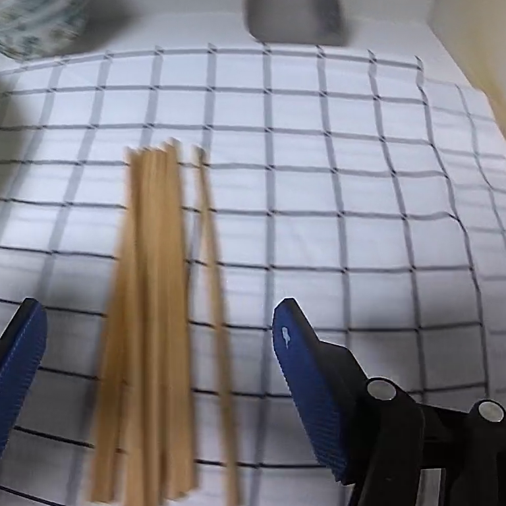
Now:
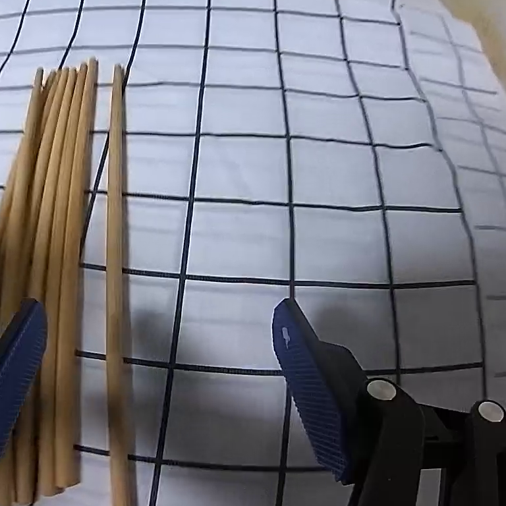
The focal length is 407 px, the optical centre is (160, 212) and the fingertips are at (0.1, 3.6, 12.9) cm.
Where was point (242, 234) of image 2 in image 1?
[311, 294]
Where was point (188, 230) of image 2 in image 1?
[270, 293]
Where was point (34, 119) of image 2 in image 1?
[132, 196]
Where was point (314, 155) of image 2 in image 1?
[361, 228]
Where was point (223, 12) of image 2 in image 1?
[281, 95]
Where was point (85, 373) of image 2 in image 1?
[201, 405]
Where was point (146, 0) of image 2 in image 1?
[213, 82]
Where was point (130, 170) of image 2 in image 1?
[220, 244]
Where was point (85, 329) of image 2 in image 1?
[199, 372]
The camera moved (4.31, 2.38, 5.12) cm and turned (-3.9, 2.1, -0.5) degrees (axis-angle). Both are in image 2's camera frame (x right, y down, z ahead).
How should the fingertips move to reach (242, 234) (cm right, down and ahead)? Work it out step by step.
Match in image 1: (311, 294)
Lens distortion: too large to triangulate
Estimated depth ≈ 17.9 cm
Right of the camera = (x - centre x) × depth / focal length = (242 - 160) × 17.9 / 407 = 3.6 cm
Down from the camera = (y - centre y) × depth / focal length = (234 - 212) × 17.9 / 407 = 1.0 cm
Offset = (right, down, depth) - fingertips = (3.6, 1.0, 17.9) - (0.1, 3.6, 12.9) = (3.5, -2.6, 5.0) cm
Would the fingertips close on that exact spot? no
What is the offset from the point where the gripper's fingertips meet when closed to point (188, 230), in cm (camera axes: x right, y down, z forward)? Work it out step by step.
Match in image 1: (270, 293)
Lens distortion: too large to triangulate
Estimated depth ≈ 18.3 cm
Right of the camera = (x - centre x) × depth / focal length = (188 - 160) × 18.3 / 407 = 1.3 cm
Down from the camera = (y - centre y) × depth / focal length = (230 - 212) × 18.3 / 407 = 0.8 cm
Offset = (right, down, depth) - fingertips = (1.3, 0.8, 18.3) - (0.1, 3.6, 12.9) = (1.2, -2.8, 5.4) cm
Would the fingertips close on that exact spot? no
